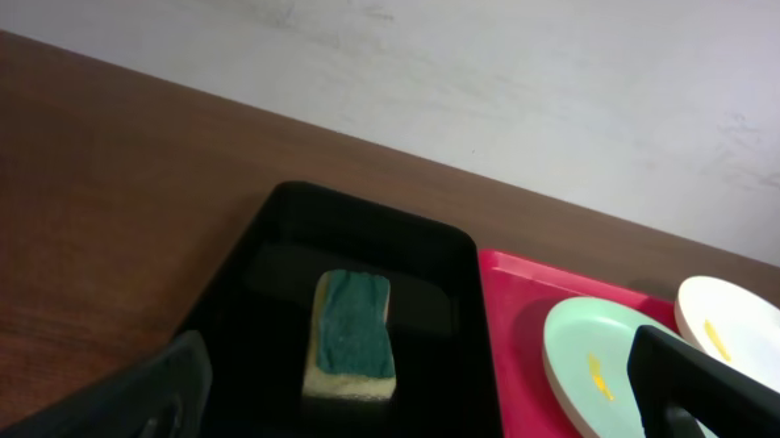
Which direction, right or left, do you sweep the sponge to get it closer to the gripper, as the camera sees it?
Answer:
right
Were the sponge dragged directly toward the gripper, would it drift right or left in this view?
Answer:
right
The red tray at (528,286) should sit in the middle of the final image. Adding canvas is not allowed, only trimming: which side, right or left?
Answer:
left
